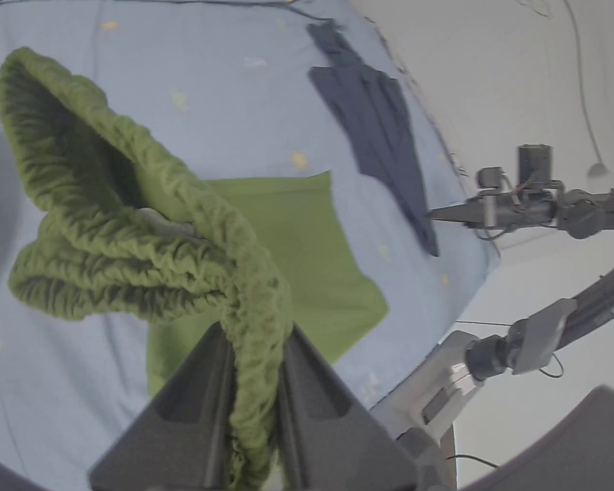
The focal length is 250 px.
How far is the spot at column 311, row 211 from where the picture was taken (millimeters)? about 392 mm
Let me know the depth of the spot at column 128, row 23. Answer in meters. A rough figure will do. about 0.27 m
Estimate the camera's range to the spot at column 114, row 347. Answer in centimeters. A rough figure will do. about 22 cm
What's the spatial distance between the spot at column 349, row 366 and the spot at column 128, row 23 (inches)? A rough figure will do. about 29 in
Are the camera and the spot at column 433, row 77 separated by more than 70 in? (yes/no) no
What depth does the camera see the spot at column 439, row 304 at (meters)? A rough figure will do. about 0.56 m
